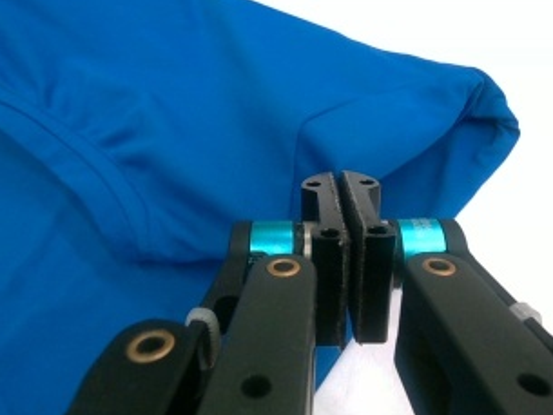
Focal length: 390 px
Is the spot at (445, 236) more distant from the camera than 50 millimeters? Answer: yes
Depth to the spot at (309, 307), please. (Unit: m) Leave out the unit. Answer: 0.063
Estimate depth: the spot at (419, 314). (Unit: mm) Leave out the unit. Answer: 68
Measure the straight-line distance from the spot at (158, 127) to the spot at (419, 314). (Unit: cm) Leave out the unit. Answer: 16.5
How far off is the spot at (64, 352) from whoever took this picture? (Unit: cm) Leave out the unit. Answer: 15.6
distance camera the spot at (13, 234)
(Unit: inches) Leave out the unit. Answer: 7.7
